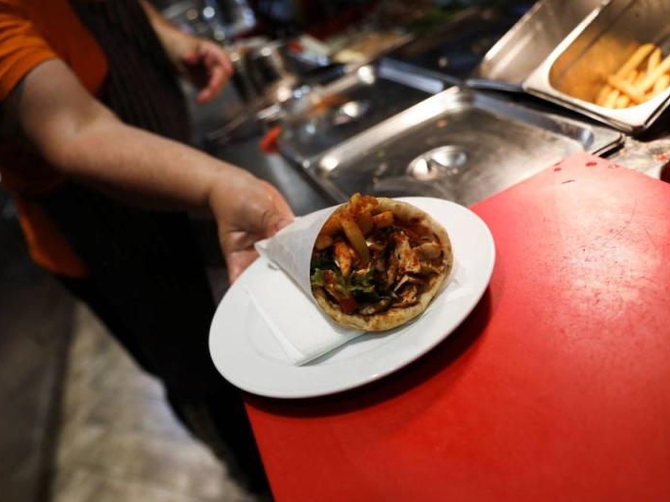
**Let me check the distance from the pita bread seen at 428,279 to the souvlaki wrap seen at 366,261. Use millimetres.**
~61 mm

**If I'm looking through this camera, how far away is the souvlaki wrap, in millimetres?**
~601 mm

**Tell me the distance from the viewpoint to the white oval plate. Use millimetres.**
~561 mm

**How far off is the pita bread from whoever took this picture, in millimetres?**
~588 mm

**what is distance of the white paper napkin seen at 295,292 to the camera
Use millimetres.**
~649 mm

**So how far is the white paper napkin seen at 295,292 from the white oval plate seen at 366,350, in millimetres?**
~120 mm

